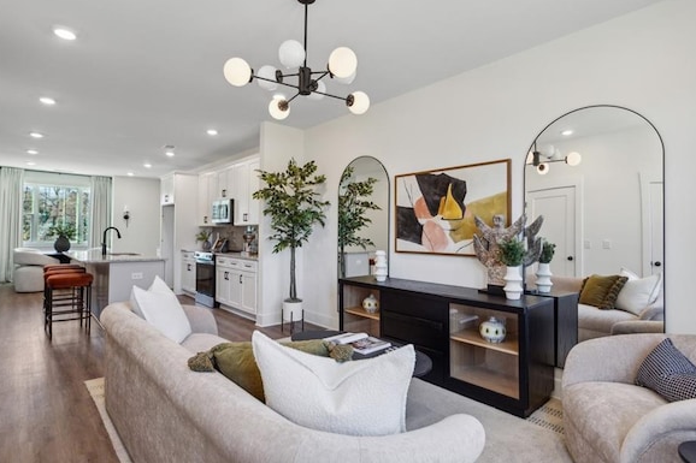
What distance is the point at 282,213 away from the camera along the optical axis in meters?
4.56

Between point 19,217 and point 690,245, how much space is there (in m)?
11.2

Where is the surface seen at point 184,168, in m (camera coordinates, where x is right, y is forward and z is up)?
(-3.65, 8.19, 1.40)

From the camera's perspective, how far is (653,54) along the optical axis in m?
2.38

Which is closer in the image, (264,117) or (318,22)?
(318,22)

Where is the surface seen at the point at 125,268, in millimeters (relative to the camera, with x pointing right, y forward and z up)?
(-2635, 4334, -442)

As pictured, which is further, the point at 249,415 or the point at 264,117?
the point at 264,117

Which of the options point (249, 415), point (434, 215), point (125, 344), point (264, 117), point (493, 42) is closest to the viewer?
point (249, 415)

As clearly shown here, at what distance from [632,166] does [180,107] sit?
14.1 feet

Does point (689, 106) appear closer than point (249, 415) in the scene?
No

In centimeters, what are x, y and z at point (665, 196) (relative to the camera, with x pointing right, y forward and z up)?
(197, 235, 22)

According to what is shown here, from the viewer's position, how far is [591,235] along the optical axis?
268cm

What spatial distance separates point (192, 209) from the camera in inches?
284

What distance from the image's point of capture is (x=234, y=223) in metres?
6.05

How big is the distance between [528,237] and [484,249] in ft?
1.08

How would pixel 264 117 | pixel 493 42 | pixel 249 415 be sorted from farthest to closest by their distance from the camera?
pixel 264 117 > pixel 493 42 > pixel 249 415

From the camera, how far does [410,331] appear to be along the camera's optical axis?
10.4 ft

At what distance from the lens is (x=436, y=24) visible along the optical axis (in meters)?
2.59

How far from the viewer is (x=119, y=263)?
429 cm

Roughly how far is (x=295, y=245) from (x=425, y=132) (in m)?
2.08

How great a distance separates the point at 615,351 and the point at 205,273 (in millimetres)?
5739

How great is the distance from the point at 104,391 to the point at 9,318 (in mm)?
3757

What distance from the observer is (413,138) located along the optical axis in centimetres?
376
